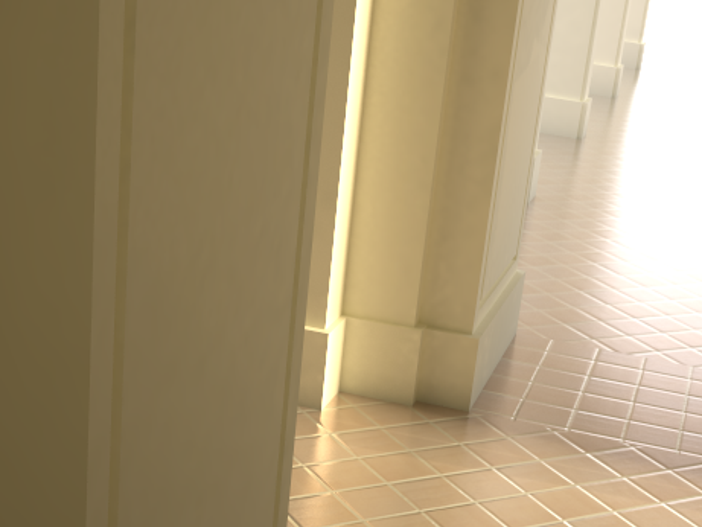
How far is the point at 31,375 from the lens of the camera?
2.66m

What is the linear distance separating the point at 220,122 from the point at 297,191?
0.67 m

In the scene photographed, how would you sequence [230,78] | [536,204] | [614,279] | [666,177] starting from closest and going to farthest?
[230,78] < [614,279] < [536,204] < [666,177]

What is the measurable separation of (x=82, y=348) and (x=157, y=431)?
1.50ft

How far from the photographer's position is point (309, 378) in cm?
699

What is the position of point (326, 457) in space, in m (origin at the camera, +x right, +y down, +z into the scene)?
(-0.12, 0.94, 6.45)

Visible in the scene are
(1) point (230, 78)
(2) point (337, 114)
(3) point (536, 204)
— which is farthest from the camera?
(3) point (536, 204)

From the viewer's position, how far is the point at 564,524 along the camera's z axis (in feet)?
19.6

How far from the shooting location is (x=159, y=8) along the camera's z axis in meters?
2.67

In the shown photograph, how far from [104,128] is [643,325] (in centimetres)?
701

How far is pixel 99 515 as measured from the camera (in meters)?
2.77

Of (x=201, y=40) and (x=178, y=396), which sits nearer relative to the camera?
(x=201, y=40)

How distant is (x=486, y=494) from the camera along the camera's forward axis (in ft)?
20.4

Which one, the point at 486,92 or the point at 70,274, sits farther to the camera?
the point at 486,92

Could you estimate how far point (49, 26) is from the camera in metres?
2.47

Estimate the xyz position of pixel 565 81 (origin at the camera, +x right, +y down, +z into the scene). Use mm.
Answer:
(2500, -2098, 15680)

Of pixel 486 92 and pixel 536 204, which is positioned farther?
pixel 536 204

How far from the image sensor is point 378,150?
22.8 feet

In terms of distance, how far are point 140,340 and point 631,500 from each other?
403 centimetres

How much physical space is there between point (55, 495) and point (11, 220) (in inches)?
22.2

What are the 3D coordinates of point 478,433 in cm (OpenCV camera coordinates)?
(67, 89, 693)

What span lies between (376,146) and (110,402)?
436 centimetres

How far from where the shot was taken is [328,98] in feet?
21.8
